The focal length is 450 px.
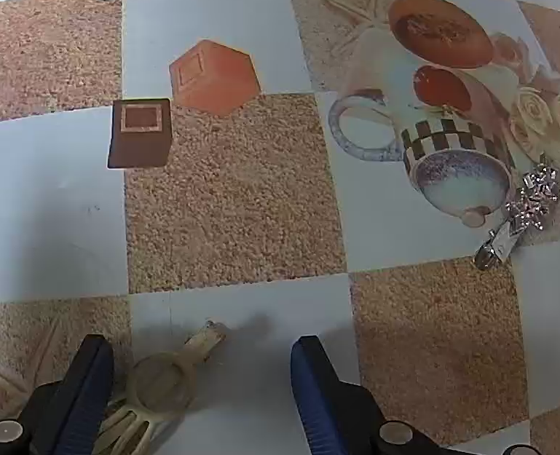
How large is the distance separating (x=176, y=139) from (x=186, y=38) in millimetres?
43

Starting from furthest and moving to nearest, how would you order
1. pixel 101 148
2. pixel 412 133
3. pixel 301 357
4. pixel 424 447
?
pixel 412 133
pixel 101 148
pixel 301 357
pixel 424 447

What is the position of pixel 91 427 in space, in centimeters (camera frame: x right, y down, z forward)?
(-4.1, 4.6, 8.8)

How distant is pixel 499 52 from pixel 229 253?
15.6 centimetres

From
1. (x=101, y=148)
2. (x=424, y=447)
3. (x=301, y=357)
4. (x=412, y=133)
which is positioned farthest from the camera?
(x=412, y=133)

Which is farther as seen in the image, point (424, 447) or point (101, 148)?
point (101, 148)

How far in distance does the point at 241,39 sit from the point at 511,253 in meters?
0.13

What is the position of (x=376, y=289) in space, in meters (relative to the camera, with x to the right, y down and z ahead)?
(0.031, 0.019, 0.138)

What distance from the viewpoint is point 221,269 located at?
0.431 feet

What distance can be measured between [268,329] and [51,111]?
103 mm

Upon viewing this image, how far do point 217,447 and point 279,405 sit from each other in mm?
22

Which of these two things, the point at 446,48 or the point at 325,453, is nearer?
the point at 325,453

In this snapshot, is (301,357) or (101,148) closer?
(301,357)

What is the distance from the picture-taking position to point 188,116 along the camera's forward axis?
5.65 inches

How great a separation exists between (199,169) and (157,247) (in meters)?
0.03

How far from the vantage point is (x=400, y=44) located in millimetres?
169

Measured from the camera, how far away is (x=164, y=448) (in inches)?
4.49

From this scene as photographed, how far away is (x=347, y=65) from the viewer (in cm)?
16.1

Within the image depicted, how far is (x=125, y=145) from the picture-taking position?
0.449ft

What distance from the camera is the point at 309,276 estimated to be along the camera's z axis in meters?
0.14

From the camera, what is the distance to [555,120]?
0.579ft

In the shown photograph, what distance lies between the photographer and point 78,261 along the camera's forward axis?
124mm

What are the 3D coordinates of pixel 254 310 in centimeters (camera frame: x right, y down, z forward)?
(-0.7, 2.4, 13.0)
